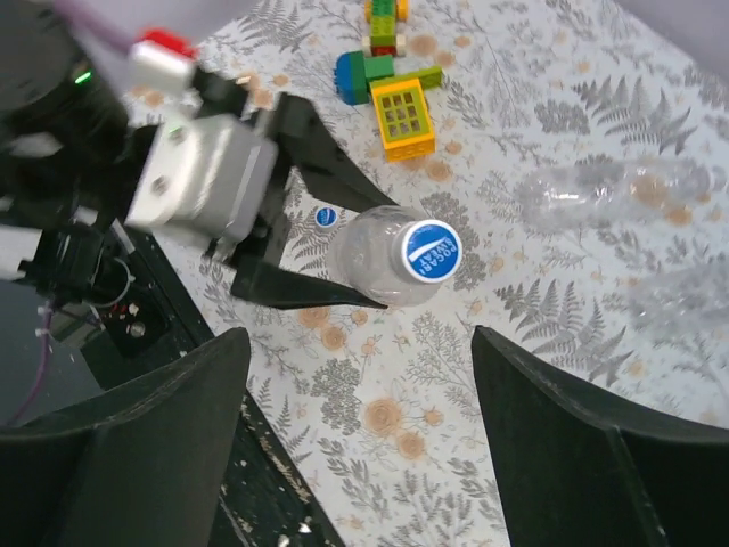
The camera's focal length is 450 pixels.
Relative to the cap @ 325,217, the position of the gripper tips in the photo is lower.
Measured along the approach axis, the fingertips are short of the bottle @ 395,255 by 6.0 centimetres.
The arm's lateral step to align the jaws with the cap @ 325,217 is 5.0 centimetres left.
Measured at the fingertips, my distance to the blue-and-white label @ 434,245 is 6.9 centimetres.
